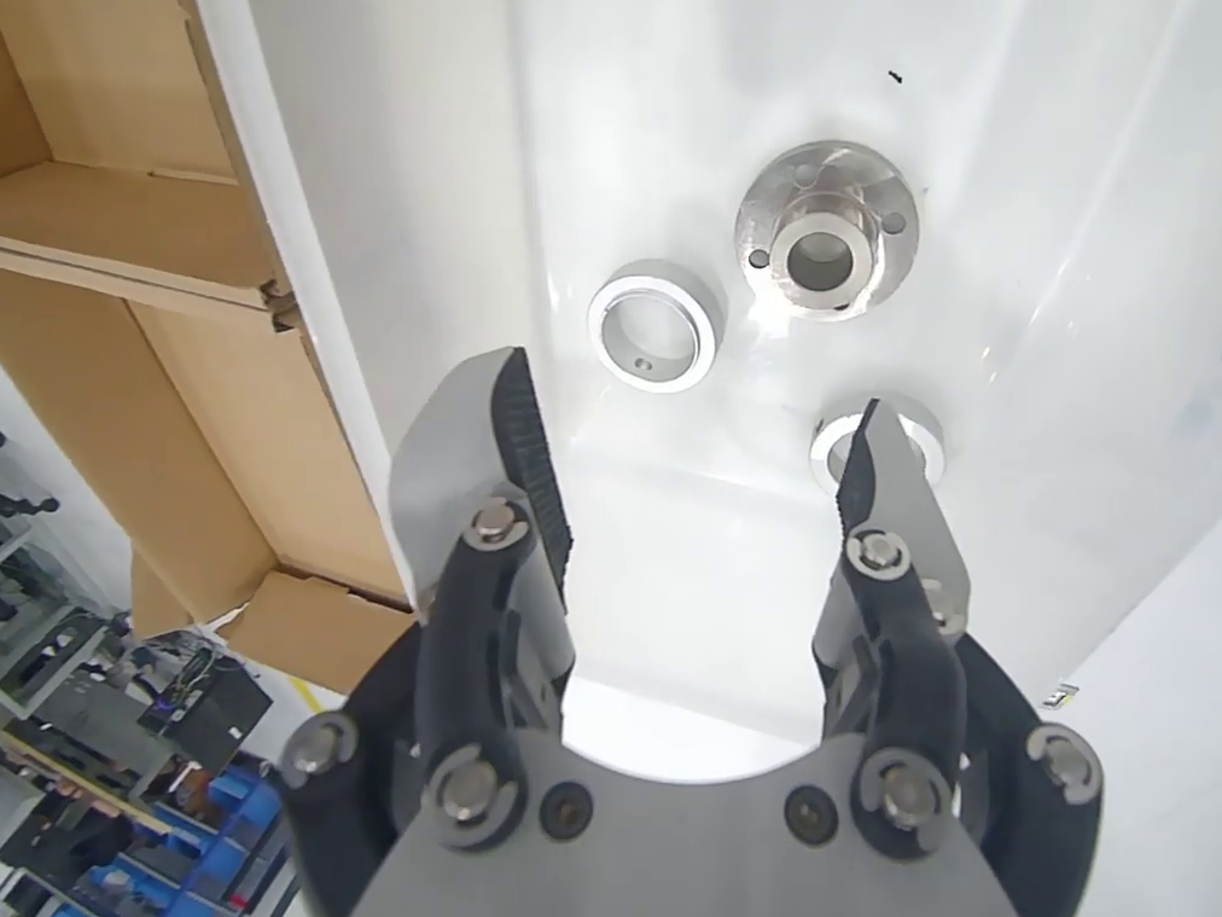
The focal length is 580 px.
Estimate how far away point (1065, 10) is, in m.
0.14
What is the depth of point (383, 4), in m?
0.18
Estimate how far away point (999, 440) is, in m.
0.21
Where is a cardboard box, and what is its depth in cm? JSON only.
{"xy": [105, 243], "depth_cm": 19.3}
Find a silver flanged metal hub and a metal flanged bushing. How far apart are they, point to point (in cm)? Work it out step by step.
Silver flanged metal hub: pixel (830, 216), depth ≈ 15.8 cm
Metal flanged bushing: pixel (652, 323), depth ≈ 22.2 cm
Difference across the image ≈ 5.6 cm
Depth difference = 22.2 - 15.8 = 6.4 cm
Distance = √(difference across the image² + depth difference²) = √(5.6² + 6.4²) = 8.5 cm
